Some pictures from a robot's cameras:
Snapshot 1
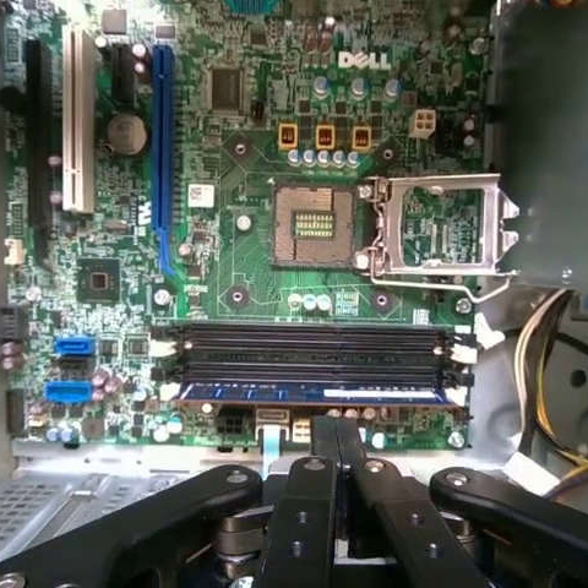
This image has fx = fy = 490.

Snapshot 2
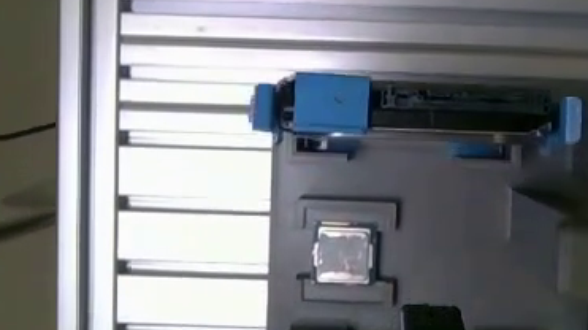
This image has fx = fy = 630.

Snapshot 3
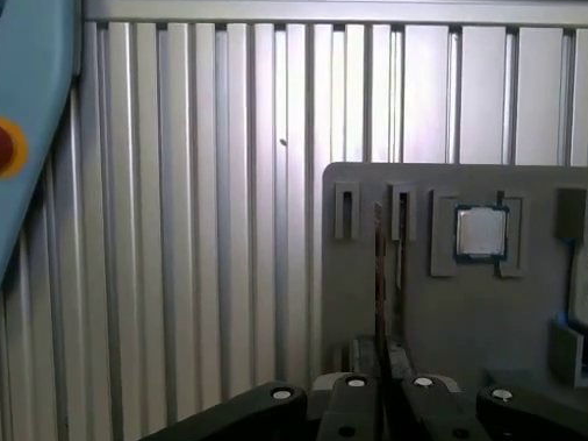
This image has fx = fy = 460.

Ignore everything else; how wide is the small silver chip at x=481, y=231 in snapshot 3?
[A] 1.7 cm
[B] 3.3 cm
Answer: [B]
